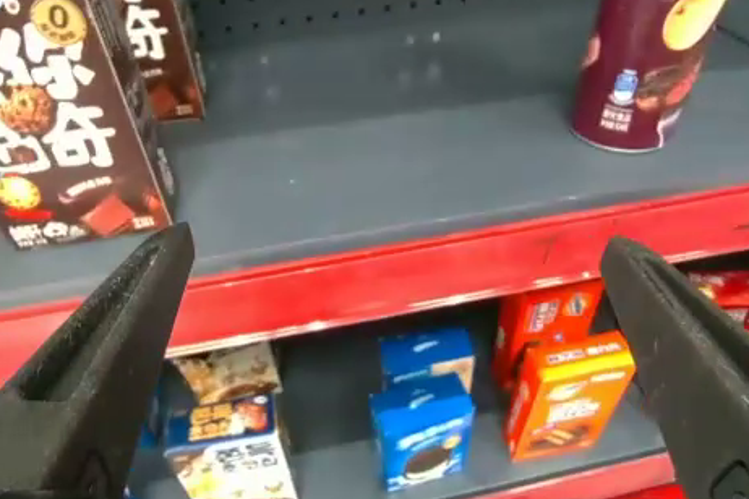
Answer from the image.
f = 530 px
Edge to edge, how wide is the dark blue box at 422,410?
9.8 cm
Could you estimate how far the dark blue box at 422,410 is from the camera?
53.4 cm
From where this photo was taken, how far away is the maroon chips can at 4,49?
21.9 cm
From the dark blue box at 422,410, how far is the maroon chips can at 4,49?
44.4 cm
